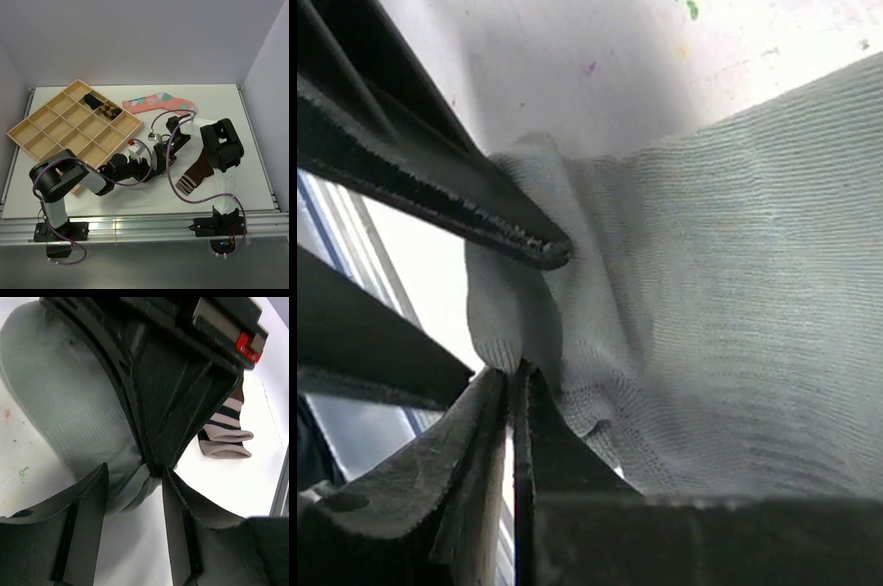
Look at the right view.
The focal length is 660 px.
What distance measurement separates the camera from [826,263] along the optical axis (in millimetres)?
100

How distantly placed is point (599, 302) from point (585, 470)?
0.060 m

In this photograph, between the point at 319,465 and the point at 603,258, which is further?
the point at 319,465

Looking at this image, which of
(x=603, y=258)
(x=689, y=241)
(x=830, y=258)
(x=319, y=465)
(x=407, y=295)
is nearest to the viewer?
(x=830, y=258)

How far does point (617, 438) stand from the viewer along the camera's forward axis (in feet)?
0.533

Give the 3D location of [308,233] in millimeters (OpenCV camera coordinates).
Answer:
(-170, -36, 385)

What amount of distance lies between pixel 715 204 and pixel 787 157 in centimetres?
1.7

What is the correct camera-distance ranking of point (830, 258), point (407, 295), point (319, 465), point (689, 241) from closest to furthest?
point (830, 258) → point (689, 241) → point (407, 295) → point (319, 465)

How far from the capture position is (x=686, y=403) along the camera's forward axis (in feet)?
0.438

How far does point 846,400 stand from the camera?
103 mm

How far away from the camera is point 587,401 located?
0.160m

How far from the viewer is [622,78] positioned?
12.9 cm

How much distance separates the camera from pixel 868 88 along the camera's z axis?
89mm

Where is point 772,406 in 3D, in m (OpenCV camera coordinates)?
(0.031, 0.019, 0.115)

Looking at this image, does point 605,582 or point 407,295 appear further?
point 407,295

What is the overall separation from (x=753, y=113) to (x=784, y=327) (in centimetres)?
3.4

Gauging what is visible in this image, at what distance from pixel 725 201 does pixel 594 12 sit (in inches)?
1.85

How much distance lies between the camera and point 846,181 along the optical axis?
0.094 m

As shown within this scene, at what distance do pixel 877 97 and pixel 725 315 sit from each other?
0.045 m

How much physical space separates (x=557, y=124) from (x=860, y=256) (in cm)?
8.0

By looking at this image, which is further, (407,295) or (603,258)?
(407,295)

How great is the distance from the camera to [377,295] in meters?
0.326

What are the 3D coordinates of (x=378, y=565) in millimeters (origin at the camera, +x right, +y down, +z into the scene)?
(-14, 18, 43)
